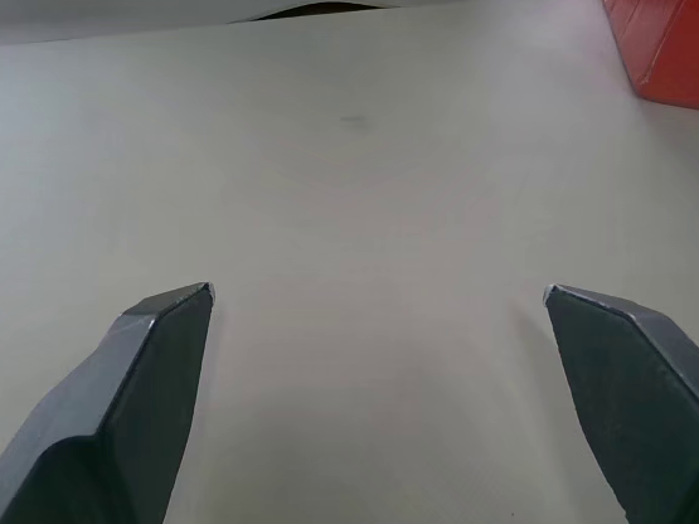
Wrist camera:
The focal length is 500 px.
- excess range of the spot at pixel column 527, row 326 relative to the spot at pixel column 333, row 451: 2.6 centimetres
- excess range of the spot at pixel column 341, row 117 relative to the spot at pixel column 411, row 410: 7.1 centimetres
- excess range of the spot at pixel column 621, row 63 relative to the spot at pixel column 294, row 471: 13.2 centimetres
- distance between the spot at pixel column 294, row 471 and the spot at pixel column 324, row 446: 0.8 centimetres
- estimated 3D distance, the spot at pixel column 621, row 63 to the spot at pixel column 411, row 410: 19.7 centimetres
